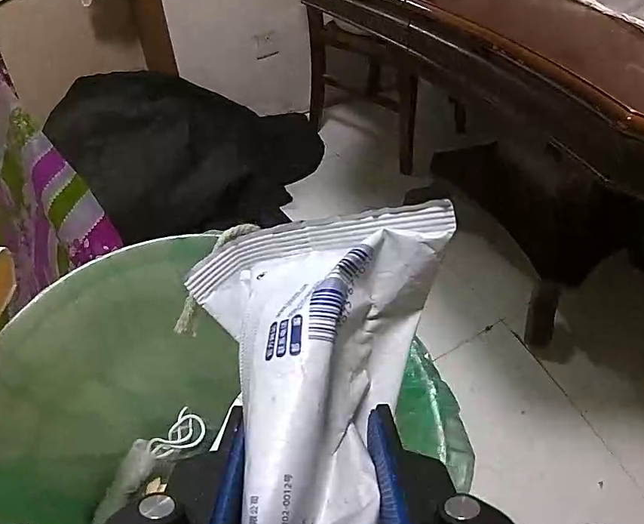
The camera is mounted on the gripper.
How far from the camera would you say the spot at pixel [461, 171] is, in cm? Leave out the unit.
112.6
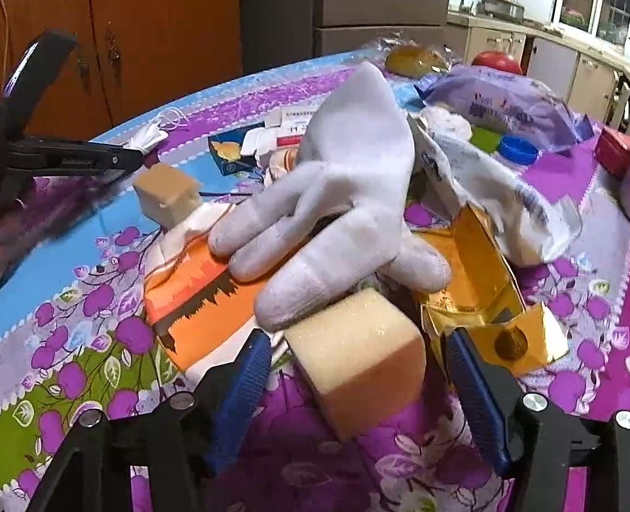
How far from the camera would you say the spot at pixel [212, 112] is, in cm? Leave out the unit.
35.9
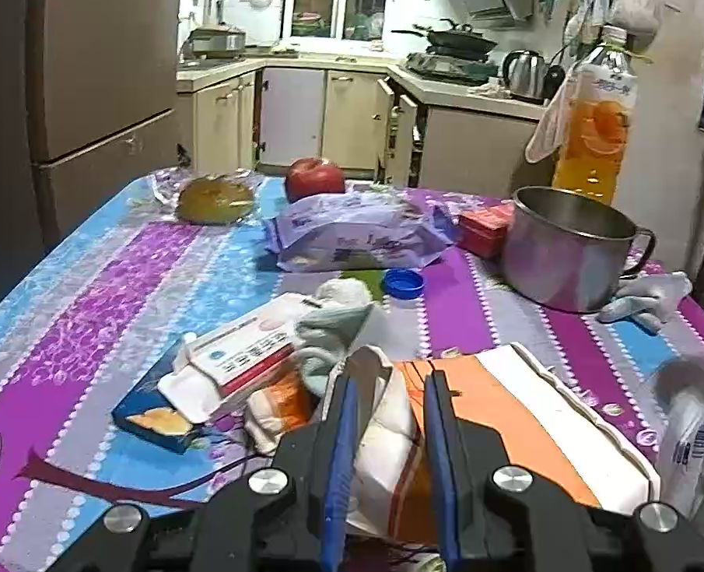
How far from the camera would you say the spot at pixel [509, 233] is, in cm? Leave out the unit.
46.7
